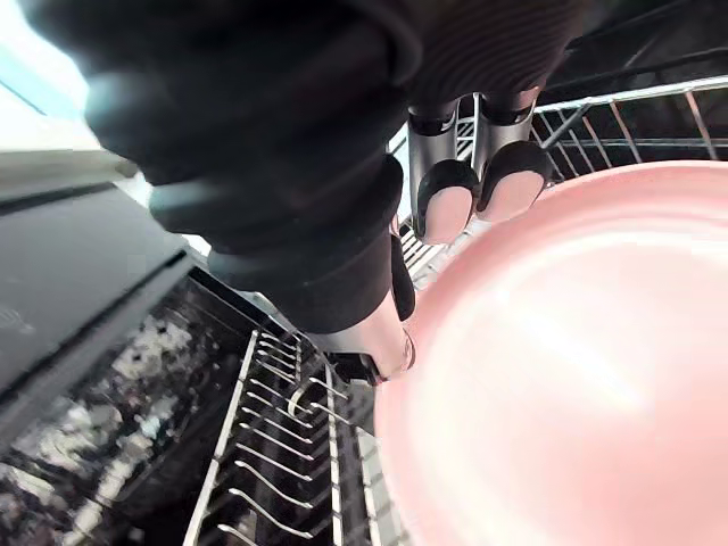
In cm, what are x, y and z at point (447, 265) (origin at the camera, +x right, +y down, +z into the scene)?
(4.7, -1.2, 17.7)

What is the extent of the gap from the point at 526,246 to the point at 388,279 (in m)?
0.112

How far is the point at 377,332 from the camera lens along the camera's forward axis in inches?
3.53

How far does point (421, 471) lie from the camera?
0.482ft

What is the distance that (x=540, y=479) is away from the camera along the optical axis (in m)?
0.134

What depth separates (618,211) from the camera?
0.484 feet

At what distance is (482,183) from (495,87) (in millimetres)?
65

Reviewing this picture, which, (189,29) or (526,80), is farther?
(526,80)

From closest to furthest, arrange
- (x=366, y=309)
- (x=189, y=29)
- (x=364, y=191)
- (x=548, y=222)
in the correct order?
(x=189, y=29) < (x=364, y=191) < (x=366, y=309) < (x=548, y=222)

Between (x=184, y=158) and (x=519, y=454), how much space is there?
15.7 cm

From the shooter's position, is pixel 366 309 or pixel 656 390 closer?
pixel 366 309

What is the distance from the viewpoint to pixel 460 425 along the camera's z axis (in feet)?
0.512

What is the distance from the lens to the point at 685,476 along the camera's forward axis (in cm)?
11.2

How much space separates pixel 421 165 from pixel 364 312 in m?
0.076

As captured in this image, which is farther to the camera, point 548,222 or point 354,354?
point 548,222

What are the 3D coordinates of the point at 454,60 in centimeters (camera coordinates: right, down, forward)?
(1.7, -4.0, 6.0)

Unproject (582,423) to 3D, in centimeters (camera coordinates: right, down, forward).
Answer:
(8.9, 5.3, 13.5)

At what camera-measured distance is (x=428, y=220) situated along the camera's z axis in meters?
0.119

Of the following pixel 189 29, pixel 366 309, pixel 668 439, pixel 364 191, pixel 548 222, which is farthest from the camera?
pixel 548 222

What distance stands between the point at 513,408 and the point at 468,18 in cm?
14.6

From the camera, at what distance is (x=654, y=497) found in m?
0.114

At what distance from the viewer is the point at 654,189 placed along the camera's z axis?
139 millimetres

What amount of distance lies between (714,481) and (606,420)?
1.33 inches
